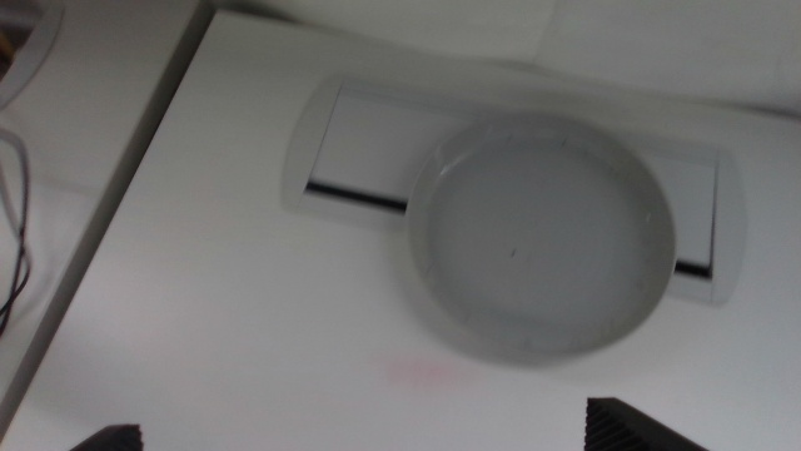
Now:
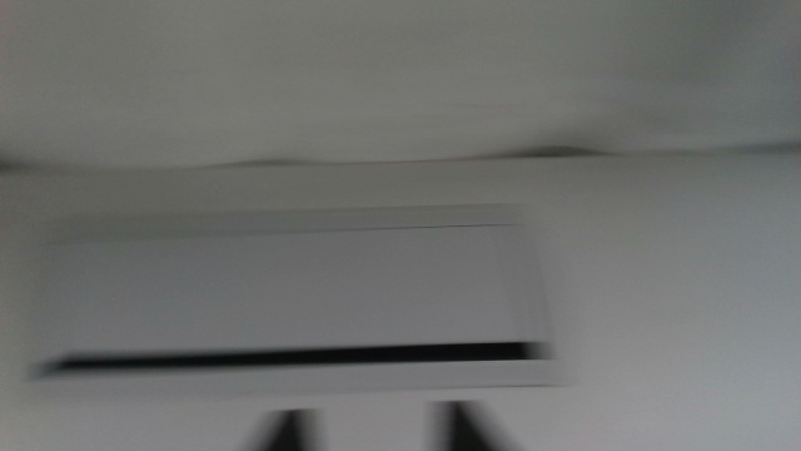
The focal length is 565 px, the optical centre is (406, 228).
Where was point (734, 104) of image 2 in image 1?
out of view
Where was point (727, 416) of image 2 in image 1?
out of view
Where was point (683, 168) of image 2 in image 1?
out of view
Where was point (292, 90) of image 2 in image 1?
out of view
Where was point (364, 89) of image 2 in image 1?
out of view
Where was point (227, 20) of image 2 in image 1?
out of view
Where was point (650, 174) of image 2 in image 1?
out of view
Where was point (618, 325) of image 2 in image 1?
out of view
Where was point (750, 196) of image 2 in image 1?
out of view
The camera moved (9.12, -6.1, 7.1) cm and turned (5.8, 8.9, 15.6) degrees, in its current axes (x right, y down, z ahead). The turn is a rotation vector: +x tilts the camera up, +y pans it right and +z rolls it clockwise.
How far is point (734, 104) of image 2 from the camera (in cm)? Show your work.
Same point in image 1: out of view, so can't triangulate
Depth by eye ≈ 36.9 cm
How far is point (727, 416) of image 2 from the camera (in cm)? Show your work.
Same point in image 1: out of view, so can't triangulate
Depth by eye ≈ 34.3 cm
